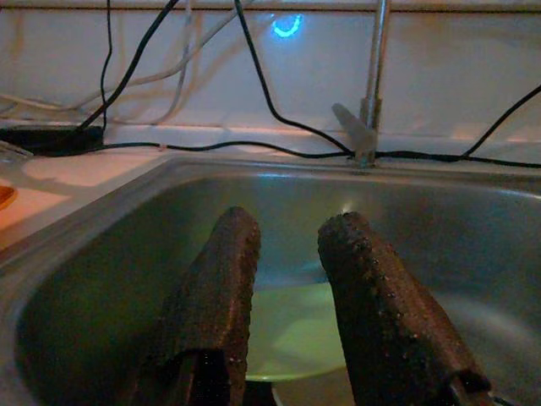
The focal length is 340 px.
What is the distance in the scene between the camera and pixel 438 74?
0.451 m

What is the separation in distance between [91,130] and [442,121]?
50.6cm

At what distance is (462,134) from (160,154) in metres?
0.431

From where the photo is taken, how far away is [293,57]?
45.8cm

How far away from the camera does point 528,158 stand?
1.533ft

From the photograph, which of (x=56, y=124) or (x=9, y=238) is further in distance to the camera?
(x=56, y=124)

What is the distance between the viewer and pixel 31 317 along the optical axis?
0.578 ft

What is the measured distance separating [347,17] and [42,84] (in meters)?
0.455

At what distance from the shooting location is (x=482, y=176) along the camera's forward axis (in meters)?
0.416

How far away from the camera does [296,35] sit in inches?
17.70

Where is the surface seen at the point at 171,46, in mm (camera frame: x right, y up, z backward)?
(-136, 207, -460)

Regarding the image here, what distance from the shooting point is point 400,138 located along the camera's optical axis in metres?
0.486

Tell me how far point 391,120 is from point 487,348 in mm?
308

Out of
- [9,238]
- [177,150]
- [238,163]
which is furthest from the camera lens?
[177,150]

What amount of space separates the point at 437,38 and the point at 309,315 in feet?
1.253

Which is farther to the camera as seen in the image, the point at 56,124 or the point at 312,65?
the point at 56,124

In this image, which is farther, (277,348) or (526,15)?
(526,15)

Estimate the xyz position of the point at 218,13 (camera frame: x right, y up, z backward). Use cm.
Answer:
(-7.0, 24.6, -44.9)

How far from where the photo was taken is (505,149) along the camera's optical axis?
46.9 cm

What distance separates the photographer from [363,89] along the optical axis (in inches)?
18.10

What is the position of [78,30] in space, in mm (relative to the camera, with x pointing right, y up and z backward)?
(-270, 234, -472)

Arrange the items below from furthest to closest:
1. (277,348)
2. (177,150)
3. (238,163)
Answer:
(177,150) > (238,163) > (277,348)

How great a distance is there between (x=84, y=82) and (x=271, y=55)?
11.02 inches
